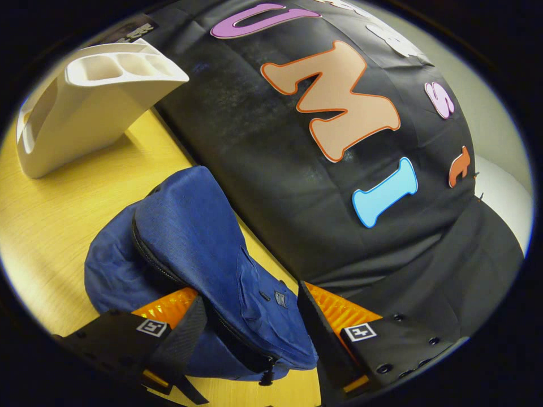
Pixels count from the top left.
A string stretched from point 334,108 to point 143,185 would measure 18.7 inches.
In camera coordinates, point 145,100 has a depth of 6.6 inches.
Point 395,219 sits 22.1 inches from the camera.
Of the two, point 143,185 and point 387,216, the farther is point 387,216.
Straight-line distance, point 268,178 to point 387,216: 17.5 inches.
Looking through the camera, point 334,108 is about 15.5 inches away.
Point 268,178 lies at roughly 19.3 inches from the camera.
